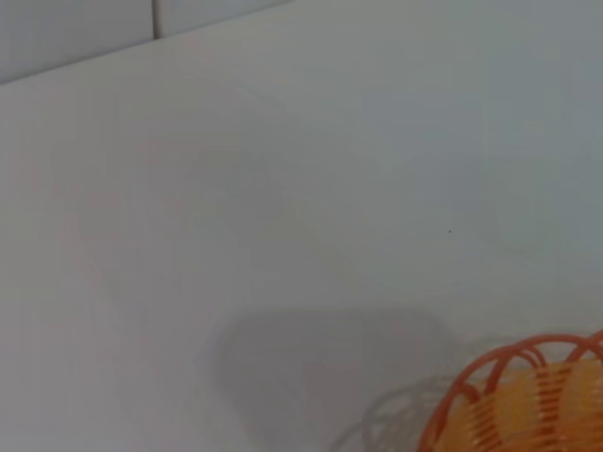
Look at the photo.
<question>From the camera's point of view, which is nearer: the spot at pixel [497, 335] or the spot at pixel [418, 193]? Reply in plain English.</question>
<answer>Comparing the spot at pixel [497, 335] with the spot at pixel [418, 193], the nearer to the camera is the spot at pixel [497, 335].</answer>
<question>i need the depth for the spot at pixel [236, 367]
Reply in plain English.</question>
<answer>The distance between the lens and the spot at pixel [236, 367] is 237 mm.</answer>
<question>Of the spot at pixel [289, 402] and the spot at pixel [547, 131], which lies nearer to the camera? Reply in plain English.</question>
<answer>Out of the spot at pixel [289, 402] and the spot at pixel [547, 131], closest to the camera is the spot at pixel [289, 402].</answer>
